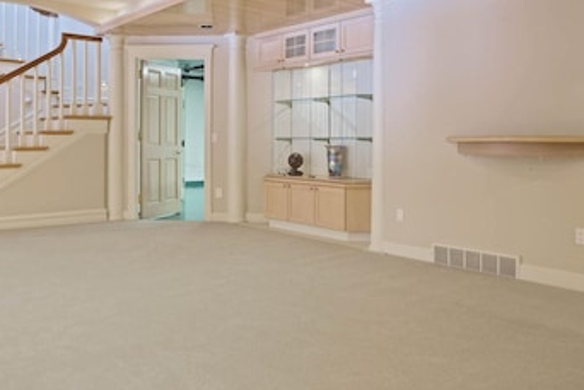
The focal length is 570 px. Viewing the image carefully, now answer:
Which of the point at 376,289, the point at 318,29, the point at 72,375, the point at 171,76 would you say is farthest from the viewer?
the point at 171,76

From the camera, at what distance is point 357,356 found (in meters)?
2.77

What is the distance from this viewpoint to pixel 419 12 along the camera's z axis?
492 centimetres

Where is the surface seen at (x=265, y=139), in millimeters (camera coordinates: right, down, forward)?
(-331, -729, 7290)

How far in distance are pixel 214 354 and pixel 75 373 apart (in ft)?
2.00

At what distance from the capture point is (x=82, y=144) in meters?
7.27

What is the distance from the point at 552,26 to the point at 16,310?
161 inches

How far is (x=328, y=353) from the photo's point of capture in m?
2.82

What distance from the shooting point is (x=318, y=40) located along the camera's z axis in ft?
20.7

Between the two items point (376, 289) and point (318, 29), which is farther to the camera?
point (318, 29)

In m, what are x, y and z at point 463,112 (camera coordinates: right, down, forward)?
(1.45, -0.70, 4.65)

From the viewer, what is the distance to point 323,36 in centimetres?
623

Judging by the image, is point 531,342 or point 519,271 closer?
point 531,342

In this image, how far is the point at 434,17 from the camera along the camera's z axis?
4.80m

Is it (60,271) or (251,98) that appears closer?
(60,271)

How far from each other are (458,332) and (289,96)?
454cm

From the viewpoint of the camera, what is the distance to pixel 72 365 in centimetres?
272

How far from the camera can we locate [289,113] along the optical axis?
713cm

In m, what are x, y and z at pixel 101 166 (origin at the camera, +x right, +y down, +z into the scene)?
(-2.44, -0.38, 7.43)

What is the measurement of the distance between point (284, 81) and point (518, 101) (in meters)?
3.45

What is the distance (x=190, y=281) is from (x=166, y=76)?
4755 millimetres

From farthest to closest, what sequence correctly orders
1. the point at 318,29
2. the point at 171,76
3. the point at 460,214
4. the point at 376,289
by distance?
the point at 171,76 > the point at 318,29 > the point at 460,214 > the point at 376,289

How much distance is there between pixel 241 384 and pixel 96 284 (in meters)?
2.05
